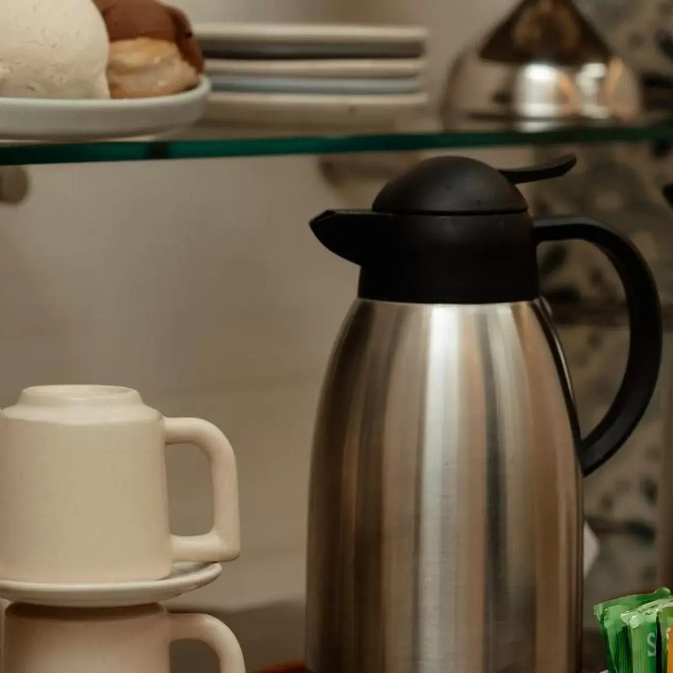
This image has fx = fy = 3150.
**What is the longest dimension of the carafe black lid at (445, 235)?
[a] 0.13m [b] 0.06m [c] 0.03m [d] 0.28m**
a

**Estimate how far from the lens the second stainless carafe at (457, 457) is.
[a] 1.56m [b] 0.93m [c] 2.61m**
a

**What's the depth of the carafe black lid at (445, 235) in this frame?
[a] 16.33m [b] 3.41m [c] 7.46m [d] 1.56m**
d

